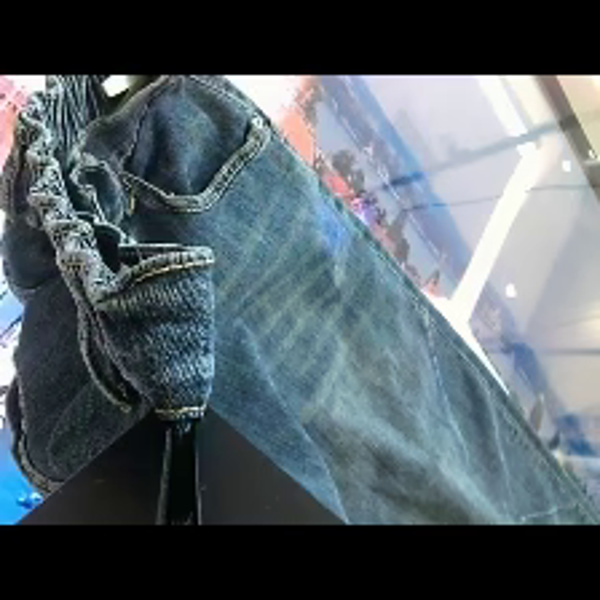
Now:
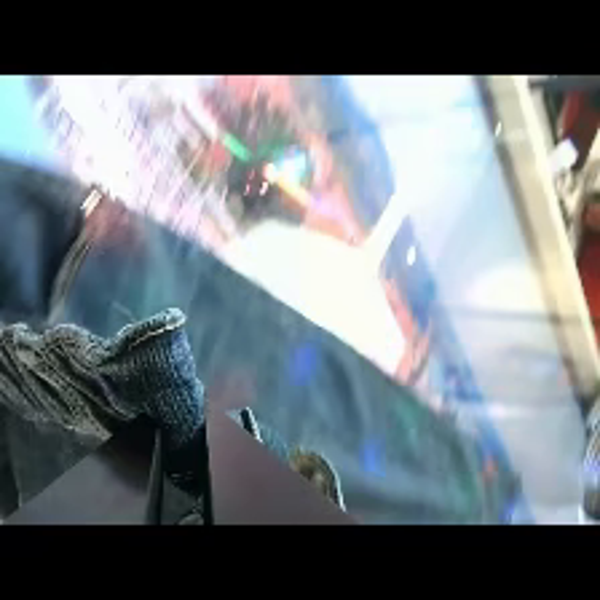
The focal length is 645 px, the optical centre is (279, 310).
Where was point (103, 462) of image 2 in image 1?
on the gripper
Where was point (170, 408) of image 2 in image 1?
moved
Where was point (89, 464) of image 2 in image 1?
on the gripper
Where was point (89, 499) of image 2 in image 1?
on the gripper
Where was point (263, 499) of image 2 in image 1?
on the gripper
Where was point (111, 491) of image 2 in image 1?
on the gripper
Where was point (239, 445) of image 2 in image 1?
on the gripper
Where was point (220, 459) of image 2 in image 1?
on the gripper
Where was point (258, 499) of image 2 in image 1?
on the gripper
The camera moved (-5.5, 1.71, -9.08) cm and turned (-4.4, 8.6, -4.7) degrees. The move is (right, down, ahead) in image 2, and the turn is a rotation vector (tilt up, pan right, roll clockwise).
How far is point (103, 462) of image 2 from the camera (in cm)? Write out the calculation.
Match in image 1: it moves with the camera, so can't triangulate
Depth by eye: about 12.0 cm
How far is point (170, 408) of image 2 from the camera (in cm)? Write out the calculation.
Match in image 1: it moved, so can't triangulate
Depth by eye: about 13.6 cm
